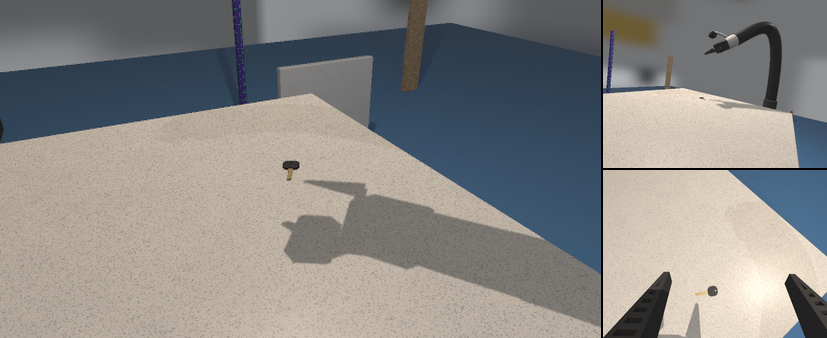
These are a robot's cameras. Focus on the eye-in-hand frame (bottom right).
deeper of the key at (709,291) and the spot at pixel (619,204) ... the spot at pixel (619,204)
the spot at pixel (678,296) range from camera ... 0.336 metres
depth at the spot at pixel (608,175) ... 0.459 metres
